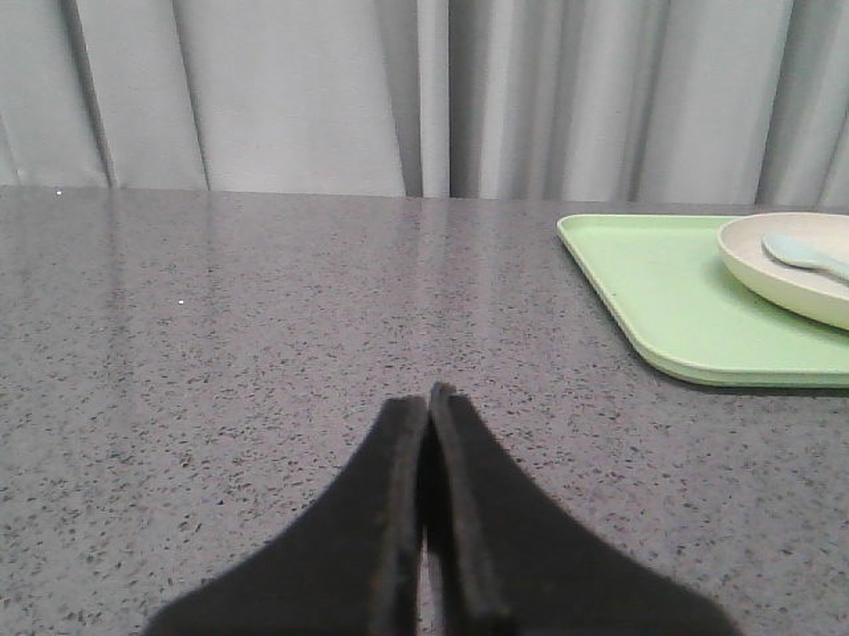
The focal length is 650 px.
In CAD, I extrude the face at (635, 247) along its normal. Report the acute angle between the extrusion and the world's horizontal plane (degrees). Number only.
90
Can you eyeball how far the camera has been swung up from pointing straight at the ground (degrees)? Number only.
65
